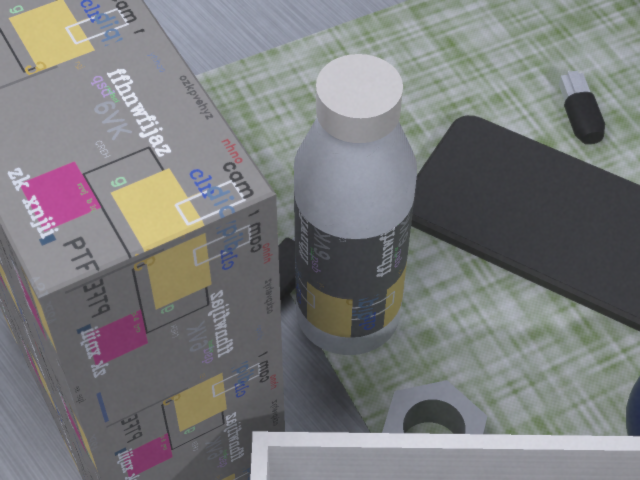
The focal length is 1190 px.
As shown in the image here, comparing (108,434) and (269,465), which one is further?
(269,465)

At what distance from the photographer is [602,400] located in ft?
1.651

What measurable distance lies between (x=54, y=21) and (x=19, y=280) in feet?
0.235

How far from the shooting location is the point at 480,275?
54.0 cm

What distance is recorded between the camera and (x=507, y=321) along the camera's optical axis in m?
0.526

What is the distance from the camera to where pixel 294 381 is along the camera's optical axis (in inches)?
20.03

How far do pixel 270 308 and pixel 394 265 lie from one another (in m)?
0.147

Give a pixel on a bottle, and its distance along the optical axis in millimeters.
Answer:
[353, 208], 431 millimeters

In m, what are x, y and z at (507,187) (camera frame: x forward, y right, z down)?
(0.559, 0.088, -0.025)

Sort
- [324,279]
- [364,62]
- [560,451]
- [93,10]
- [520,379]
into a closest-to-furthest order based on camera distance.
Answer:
[93,10], [560,451], [364,62], [324,279], [520,379]

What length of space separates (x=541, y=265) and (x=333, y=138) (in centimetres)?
15.6

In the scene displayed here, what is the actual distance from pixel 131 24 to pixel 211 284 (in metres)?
0.076

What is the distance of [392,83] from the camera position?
41.1cm

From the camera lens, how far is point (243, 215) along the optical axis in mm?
291

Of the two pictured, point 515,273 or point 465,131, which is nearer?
point 515,273

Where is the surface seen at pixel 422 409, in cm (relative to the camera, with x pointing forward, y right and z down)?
(48.6, 4.2, 6.9)

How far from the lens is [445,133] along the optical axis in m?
0.580

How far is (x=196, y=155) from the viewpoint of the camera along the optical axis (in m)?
0.297
